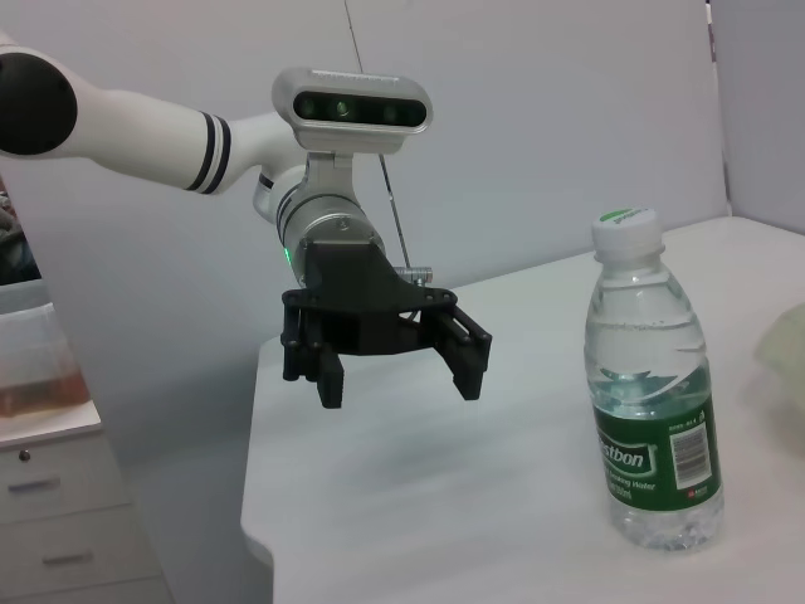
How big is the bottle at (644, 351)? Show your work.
Real size ~ 18.1 cm
Endpoints: (622, 211), (675, 549)
Size in pixels = sqrt((675 - 622)**2 + (549 - 211)**2) = 342 px
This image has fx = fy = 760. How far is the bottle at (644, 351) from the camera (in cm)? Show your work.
Distance = focal length * real size / size in pixels = 760 * 18.1 / 342 = 40.2 cm
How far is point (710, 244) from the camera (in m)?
0.872
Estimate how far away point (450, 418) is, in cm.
61.3
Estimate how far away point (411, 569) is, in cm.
44.5
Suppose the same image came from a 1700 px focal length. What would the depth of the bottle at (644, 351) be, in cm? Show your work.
Distance = focal length * real size / size in pixels = 1700 * 18.1 / 342 = 90.0 cm
